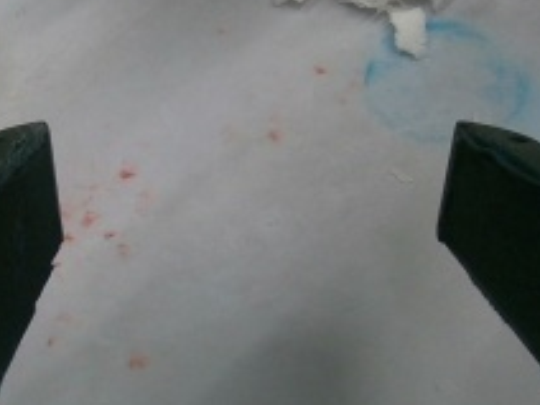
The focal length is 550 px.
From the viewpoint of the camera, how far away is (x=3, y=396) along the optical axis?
131 millimetres

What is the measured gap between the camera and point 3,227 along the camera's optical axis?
82 mm

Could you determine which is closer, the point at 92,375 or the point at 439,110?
the point at 92,375

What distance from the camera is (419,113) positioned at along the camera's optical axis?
16.3 cm

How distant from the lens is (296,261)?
0.142 meters

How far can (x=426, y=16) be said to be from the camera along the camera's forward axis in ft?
0.605

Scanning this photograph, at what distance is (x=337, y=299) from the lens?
0.135 m

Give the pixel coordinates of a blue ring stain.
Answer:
(447, 80)

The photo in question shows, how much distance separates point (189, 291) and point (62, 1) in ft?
0.481

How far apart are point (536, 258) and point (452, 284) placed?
0.048 m

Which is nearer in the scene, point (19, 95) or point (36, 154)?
point (36, 154)

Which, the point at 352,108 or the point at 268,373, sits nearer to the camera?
the point at 268,373

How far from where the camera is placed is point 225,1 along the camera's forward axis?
8.02 inches

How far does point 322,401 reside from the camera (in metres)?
0.122

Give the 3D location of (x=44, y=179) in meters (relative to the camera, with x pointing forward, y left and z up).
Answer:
(0.099, 0.042, 0.004)

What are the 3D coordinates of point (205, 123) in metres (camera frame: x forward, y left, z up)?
(0.172, 0.021, 0.025)

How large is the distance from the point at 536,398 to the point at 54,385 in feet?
0.352

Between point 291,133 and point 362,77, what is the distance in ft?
0.098
